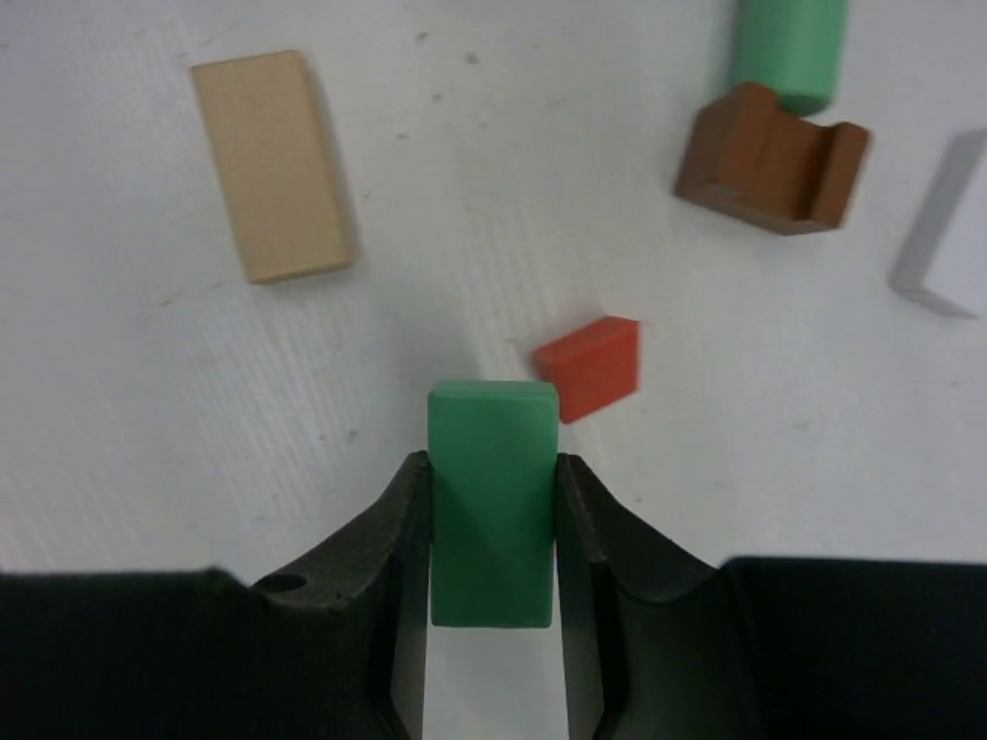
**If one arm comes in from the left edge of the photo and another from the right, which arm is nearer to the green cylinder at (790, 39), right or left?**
Right

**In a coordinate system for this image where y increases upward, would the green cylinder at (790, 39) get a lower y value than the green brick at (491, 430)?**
No

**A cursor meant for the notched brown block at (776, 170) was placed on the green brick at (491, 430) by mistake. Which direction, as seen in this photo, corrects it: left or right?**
Right

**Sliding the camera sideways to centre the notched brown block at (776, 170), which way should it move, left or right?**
Right

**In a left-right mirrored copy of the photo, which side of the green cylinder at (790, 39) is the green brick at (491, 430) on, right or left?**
Right

